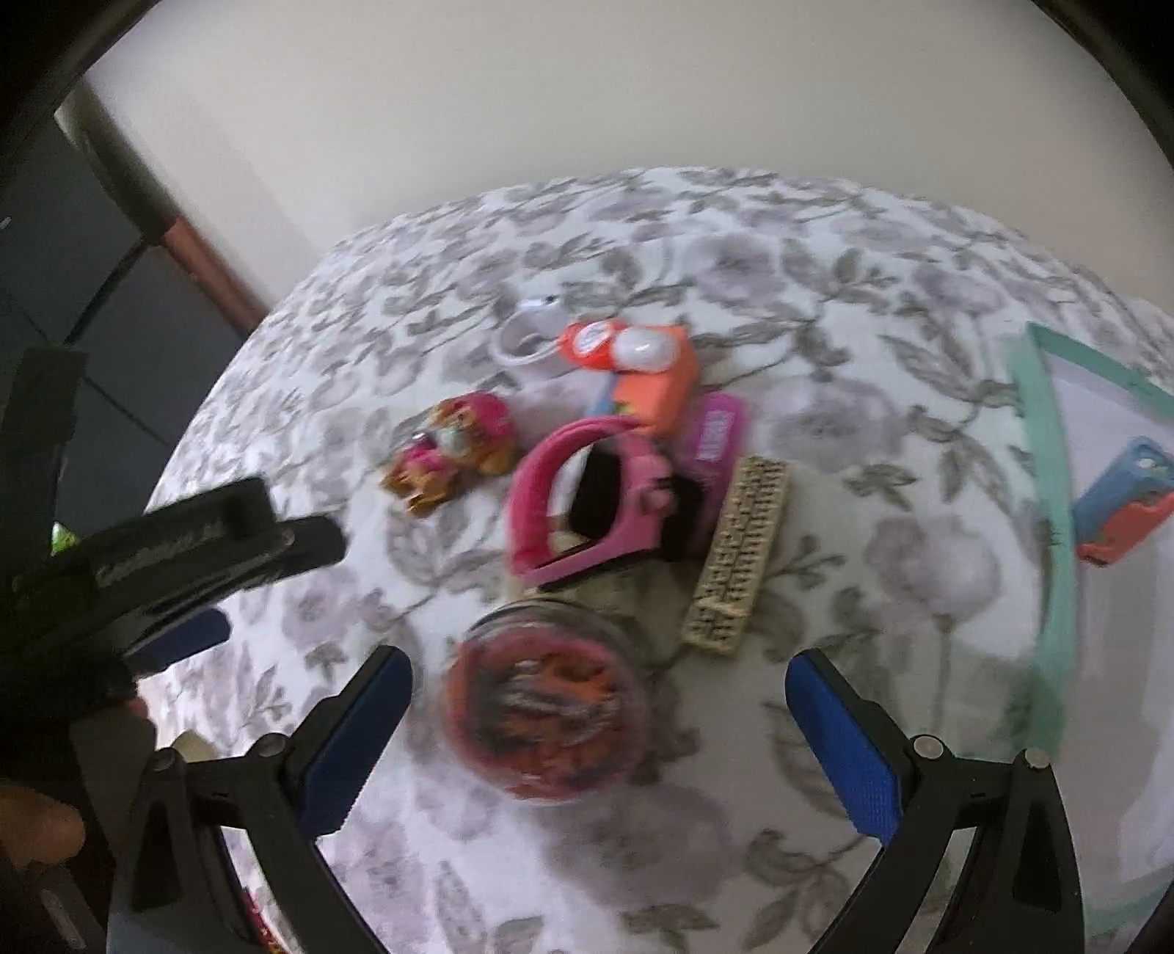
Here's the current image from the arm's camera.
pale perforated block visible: True
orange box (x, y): 652,382
